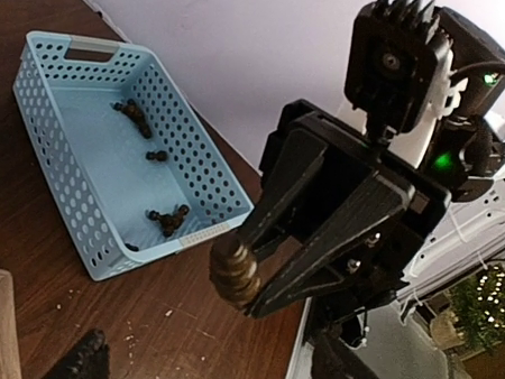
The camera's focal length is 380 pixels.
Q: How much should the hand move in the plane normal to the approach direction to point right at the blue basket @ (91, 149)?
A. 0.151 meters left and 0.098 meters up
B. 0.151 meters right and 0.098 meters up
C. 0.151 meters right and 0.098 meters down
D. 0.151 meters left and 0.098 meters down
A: D
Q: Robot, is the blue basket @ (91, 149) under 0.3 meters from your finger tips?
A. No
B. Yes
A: A
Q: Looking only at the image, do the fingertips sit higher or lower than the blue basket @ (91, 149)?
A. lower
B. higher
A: A
